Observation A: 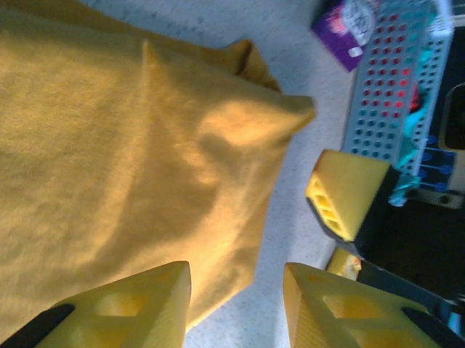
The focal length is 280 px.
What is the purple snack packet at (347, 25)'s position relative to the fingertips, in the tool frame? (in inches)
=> right 4.9, up 3.1, forward 11.7
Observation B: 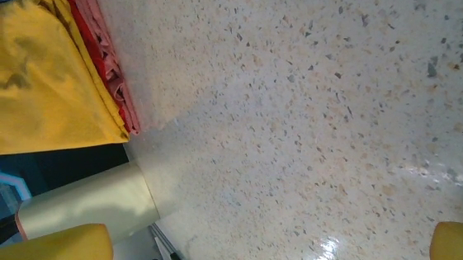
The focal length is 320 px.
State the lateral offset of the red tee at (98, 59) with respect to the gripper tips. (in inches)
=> left 8.7
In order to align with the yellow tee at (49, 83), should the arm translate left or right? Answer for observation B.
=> left
